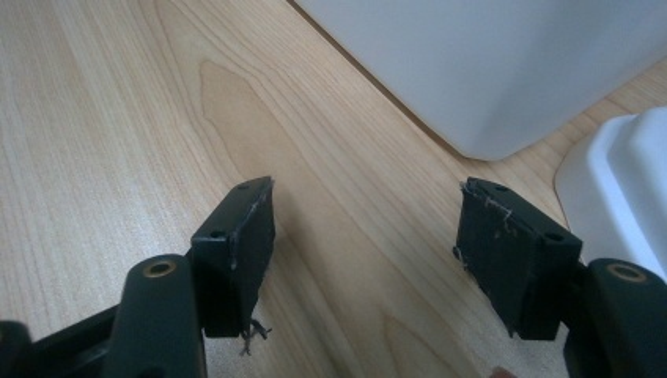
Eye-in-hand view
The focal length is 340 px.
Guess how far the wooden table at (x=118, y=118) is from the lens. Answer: Approx. 133 mm
